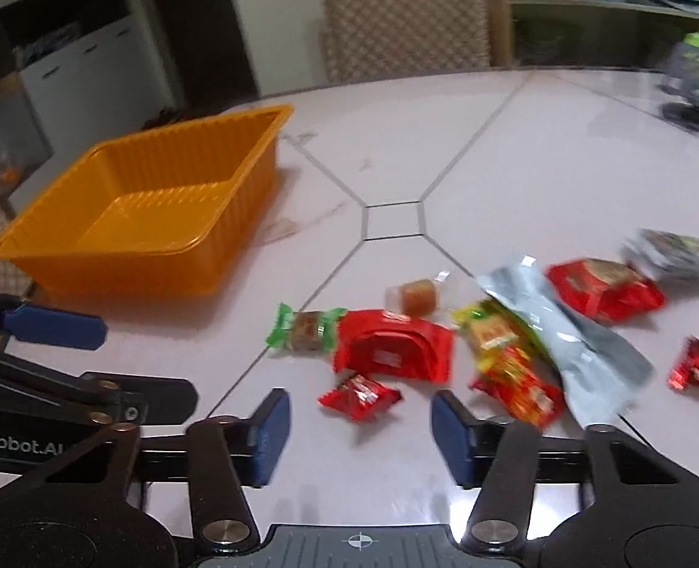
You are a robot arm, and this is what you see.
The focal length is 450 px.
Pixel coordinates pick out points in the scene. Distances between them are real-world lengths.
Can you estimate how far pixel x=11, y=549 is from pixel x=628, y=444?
10.7 centimetres.
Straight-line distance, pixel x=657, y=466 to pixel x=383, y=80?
65.1 centimetres.
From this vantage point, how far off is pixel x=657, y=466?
6.6 centimetres.
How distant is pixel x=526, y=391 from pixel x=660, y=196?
25.6 centimetres.
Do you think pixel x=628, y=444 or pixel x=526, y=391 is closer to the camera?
Pixel x=628, y=444.
